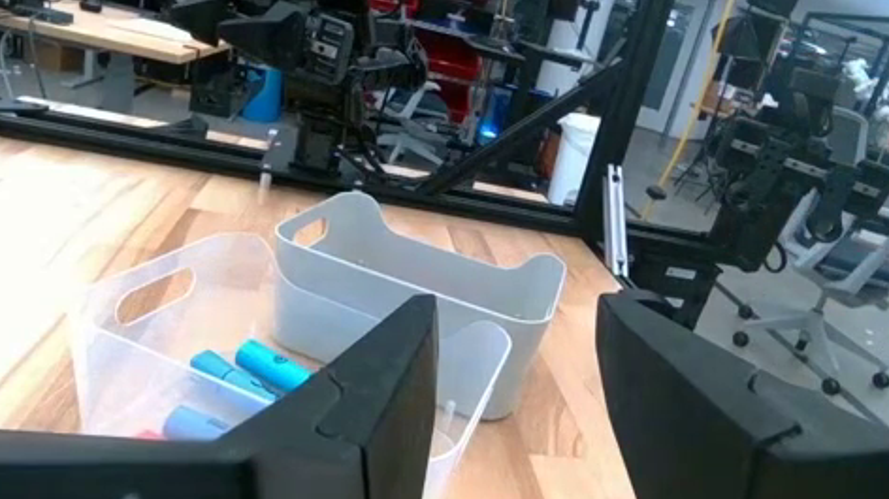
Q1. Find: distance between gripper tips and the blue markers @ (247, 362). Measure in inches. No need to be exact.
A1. 11

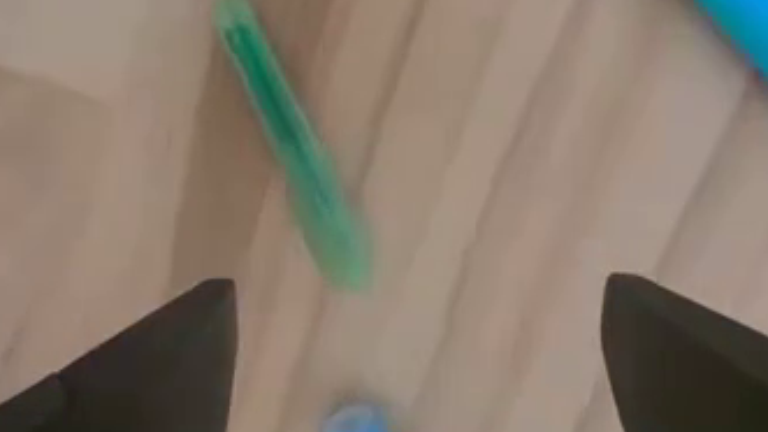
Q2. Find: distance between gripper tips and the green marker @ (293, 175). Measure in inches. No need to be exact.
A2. 4

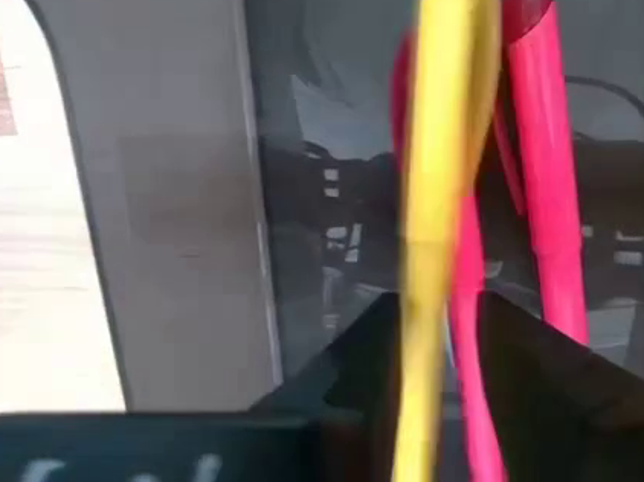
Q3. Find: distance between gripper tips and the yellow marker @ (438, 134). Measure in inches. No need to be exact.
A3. 2

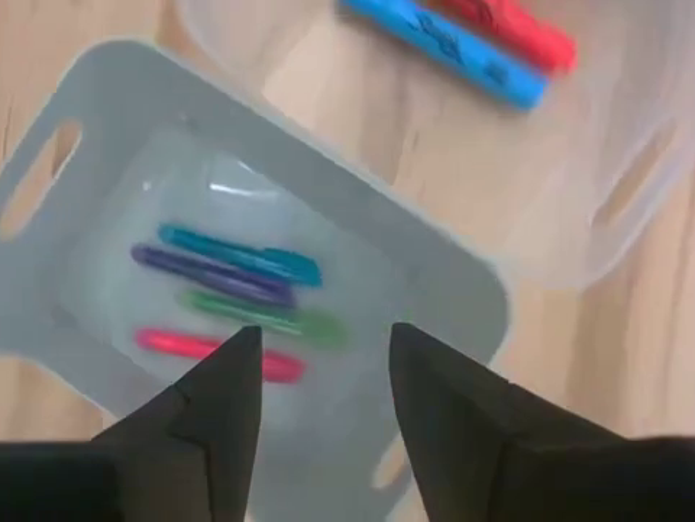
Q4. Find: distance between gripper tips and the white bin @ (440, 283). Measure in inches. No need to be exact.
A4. 5

